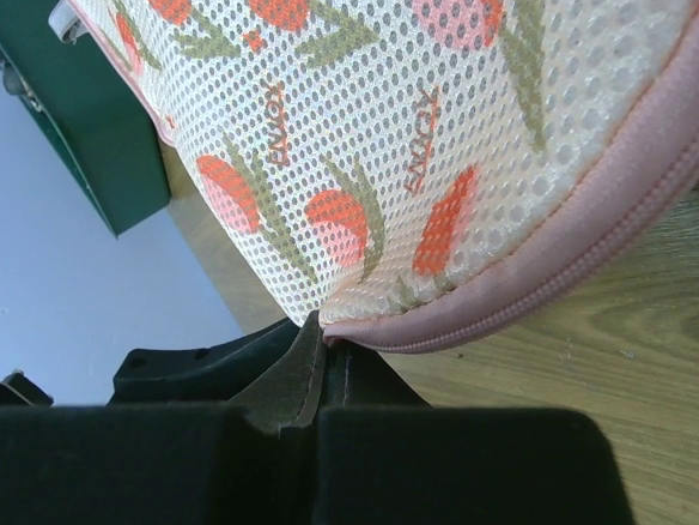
The distance from the camera to the spot at pixel (0, 13) comes out to 428 mm.
Of the two, the spot at pixel (60, 332) and the spot at pixel (40, 10), the farther is the spot at pixel (60, 332).
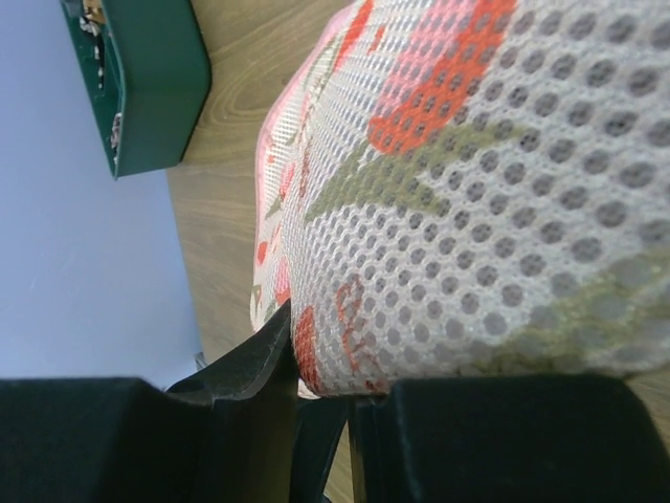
The distance from the camera to the spot at pixel (261, 372) comes out to 85 mm.
Of the two, the spot at pixel (138, 279) and the spot at pixel (32, 402), the farther is the spot at pixel (138, 279).
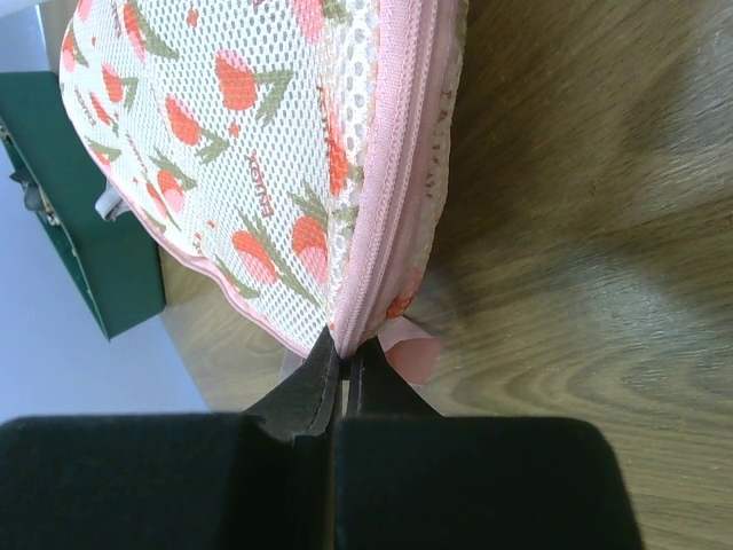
The distance from the camera to the spot at pixel (44, 300) comes out to 678 mm.
Of the two, the spot at pixel (479, 262) and the spot at pixel (328, 122), the farther is the spot at pixel (479, 262).
